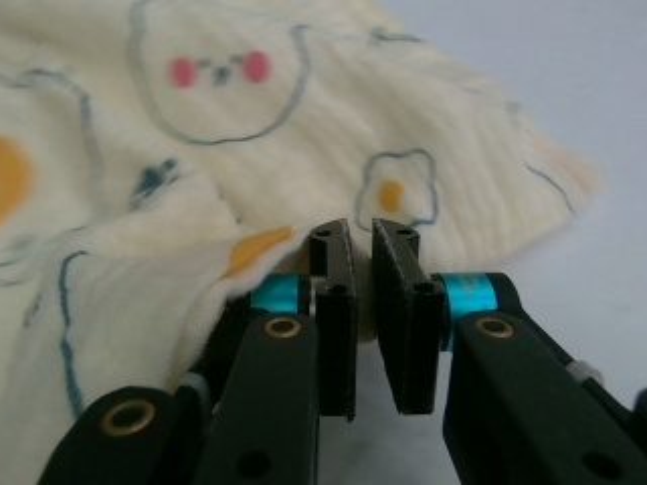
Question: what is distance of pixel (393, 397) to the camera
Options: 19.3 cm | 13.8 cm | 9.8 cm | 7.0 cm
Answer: 9.8 cm

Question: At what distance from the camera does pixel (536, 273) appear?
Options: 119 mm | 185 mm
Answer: 119 mm

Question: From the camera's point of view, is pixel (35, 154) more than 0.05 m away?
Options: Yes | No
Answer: Yes

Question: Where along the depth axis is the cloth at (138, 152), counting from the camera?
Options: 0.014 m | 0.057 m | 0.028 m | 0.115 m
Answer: 0.115 m

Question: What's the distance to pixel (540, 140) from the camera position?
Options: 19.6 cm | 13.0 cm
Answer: 13.0 cm

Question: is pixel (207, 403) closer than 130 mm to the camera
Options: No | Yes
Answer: Yes

